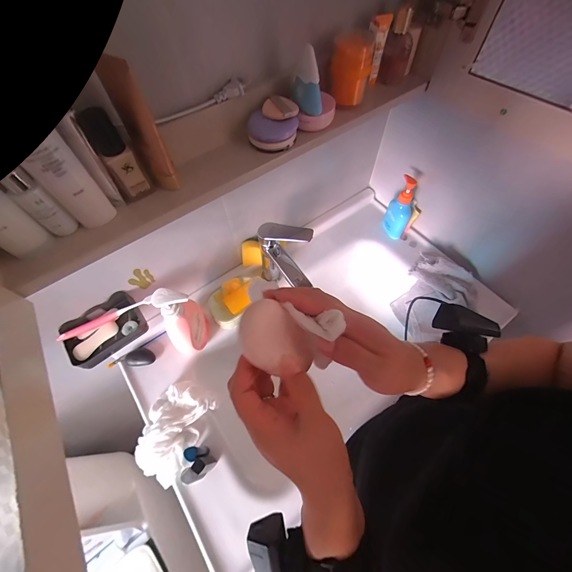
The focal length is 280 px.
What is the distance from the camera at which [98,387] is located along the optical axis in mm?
915

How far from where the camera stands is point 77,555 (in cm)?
20.7

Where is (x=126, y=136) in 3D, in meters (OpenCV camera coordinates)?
(-0.192, -0.180, 0.333)

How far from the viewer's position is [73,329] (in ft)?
1.668

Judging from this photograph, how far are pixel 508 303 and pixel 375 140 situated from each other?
51.6 centimetres

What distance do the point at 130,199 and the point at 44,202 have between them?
0.292 ft

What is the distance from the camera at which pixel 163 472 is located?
51.4cm

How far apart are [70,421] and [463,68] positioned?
1.282 meters

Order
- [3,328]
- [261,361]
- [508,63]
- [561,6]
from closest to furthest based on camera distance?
1. [261,361]
2. [3,328]
3. [561,6]
4. [508,63]

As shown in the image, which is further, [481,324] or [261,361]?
[481,324]

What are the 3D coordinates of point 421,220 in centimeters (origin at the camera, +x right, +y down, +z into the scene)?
(36.2, -17.6, 74.1)

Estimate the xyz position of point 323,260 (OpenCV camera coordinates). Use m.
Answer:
(0.108, -0.075, 0.803)

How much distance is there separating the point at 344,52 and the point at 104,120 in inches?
13.70

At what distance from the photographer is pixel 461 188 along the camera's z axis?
23.67 inches

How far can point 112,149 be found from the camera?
31.8 cm

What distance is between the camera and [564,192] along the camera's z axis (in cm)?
47.1

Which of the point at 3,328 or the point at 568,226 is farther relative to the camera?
the point at 568,226

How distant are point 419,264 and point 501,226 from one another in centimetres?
18.1

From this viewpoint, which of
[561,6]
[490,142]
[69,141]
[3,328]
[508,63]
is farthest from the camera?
[490,142]

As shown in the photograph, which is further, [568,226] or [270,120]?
[568,226]

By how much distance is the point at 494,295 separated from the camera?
26.58 inches

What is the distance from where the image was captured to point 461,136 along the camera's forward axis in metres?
0.531

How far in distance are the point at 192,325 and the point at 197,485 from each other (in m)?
0.288
